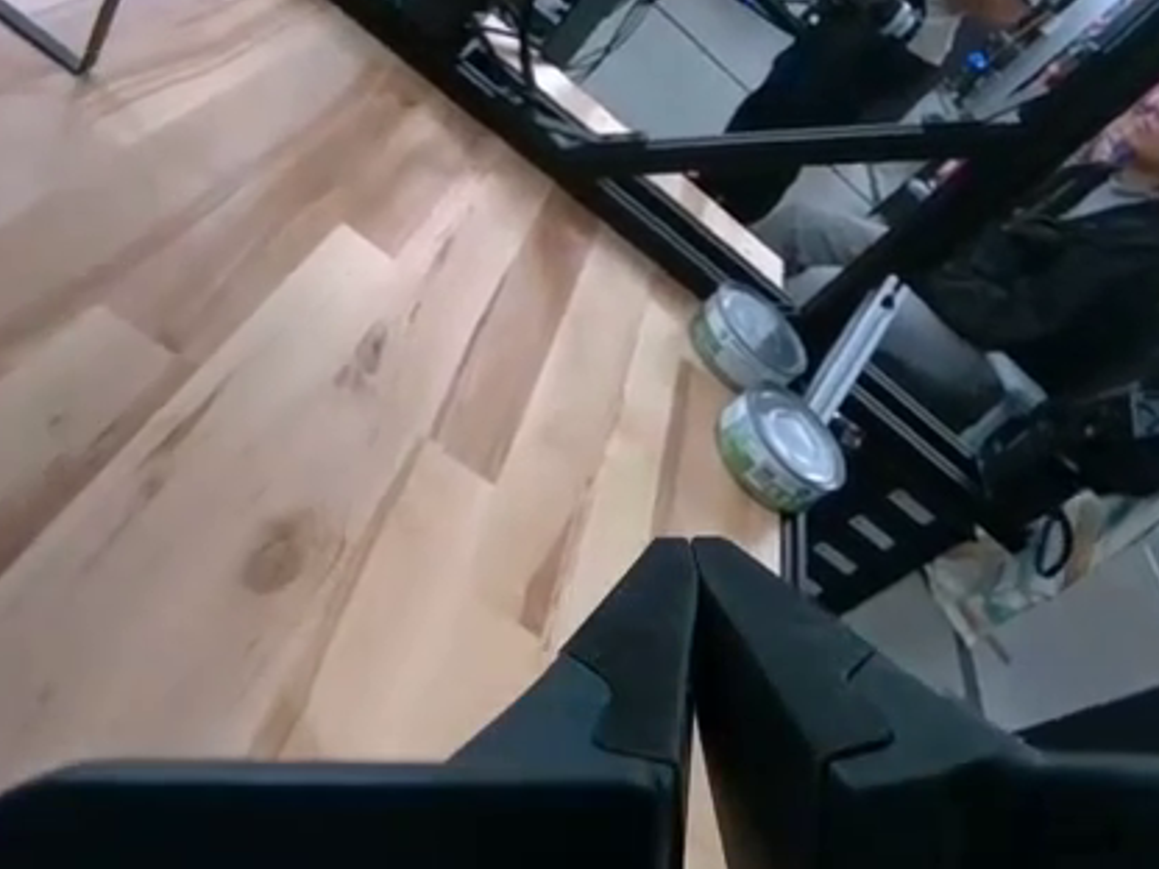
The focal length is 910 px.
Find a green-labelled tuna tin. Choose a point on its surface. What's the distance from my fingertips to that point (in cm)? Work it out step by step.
Where the fingertips would meet: at (700, 583), depth ≈ 11.0 cm
Green-labelled tuna tin: at (781, 449), depth ≈ 57.0 cm
Ahead = object depth − fingertip depth = 57.0 − 11.0 = 46.0 cm
Right of the fingertips ≈ 9.4 cm
Down from the fingertips ≈ -0.4 cm
Distance = √(ahead² + right² + down²) = √(46.0² + 9.4² + (-0.4)²) = 47.0 cm
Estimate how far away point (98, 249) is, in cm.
36.0
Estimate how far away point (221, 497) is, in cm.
33.0
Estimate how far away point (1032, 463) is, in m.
0.770
